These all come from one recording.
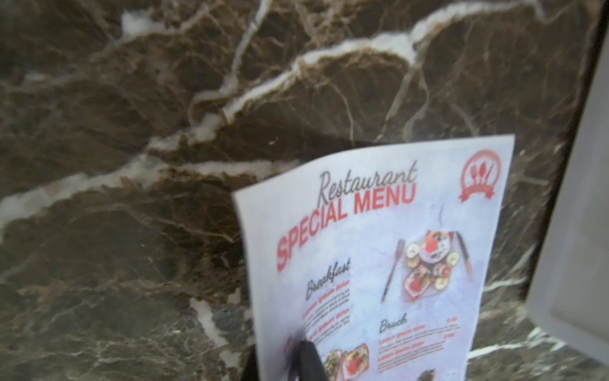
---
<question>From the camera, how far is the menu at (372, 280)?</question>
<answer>0.118 metres.</answer>
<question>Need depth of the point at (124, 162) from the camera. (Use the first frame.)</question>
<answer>0.083 metres.</answer>
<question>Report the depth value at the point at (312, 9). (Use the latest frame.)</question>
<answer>0.090 metres.</answer>
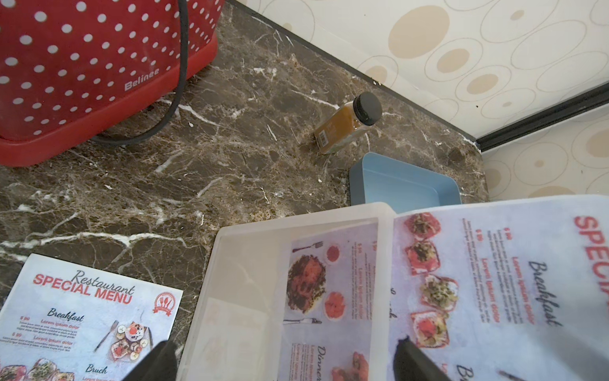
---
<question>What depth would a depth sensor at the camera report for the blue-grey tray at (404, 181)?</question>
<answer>0.547 metres.</answer>
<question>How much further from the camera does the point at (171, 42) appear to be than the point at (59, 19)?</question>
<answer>0.108 metres.</answer>
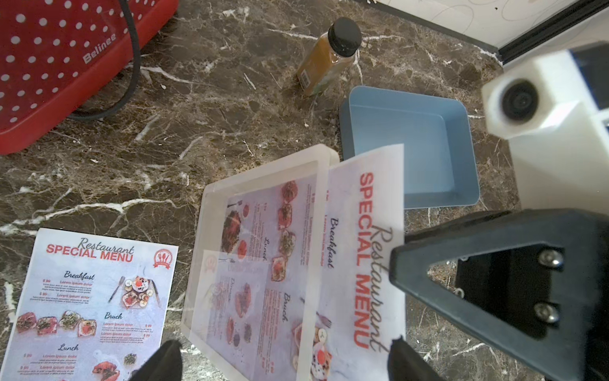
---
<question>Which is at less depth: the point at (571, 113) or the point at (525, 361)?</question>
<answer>The point at (525, 361).</answer>
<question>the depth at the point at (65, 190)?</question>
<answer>0.272 metres.</answer>
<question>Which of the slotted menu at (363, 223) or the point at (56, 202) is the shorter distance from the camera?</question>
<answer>The slotted menu at (363, 223).</answer>
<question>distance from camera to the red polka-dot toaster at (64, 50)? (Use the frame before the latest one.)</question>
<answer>0.175 metres.</answer>
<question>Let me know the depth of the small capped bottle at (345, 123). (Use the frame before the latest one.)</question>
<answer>0.392 metres.</answer>
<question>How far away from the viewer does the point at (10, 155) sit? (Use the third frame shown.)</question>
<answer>0.257 metres.</answer>
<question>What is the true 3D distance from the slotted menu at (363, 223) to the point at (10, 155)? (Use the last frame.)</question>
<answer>0.361 metres.</answer>
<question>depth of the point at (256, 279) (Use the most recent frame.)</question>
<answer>0.202 metres.</answer>
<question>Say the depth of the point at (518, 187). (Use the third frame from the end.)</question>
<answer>0.133 metres.</answer>
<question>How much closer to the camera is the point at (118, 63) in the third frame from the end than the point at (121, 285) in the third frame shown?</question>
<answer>0.202 metres.</answer>
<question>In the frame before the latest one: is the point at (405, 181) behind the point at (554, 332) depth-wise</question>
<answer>Yes.</answer>
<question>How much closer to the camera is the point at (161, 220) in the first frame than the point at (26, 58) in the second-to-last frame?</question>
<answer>0.068 metres.</answer>
